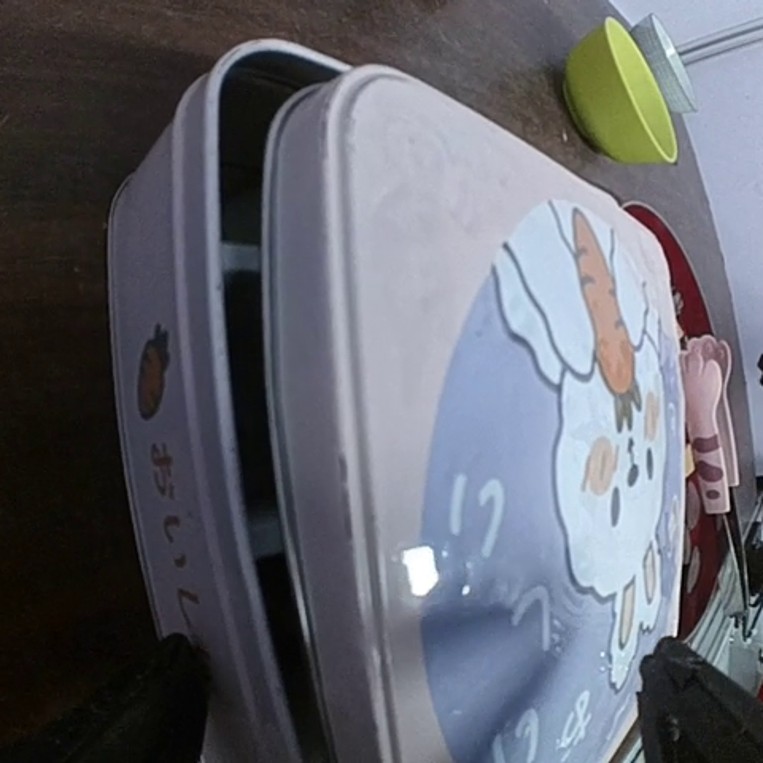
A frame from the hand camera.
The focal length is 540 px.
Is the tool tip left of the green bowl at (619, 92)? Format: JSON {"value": true}
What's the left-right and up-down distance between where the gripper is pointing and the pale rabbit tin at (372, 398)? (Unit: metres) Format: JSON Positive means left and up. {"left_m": 0.006, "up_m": 0.061}
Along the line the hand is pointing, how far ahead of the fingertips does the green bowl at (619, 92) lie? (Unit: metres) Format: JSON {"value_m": 0.270}
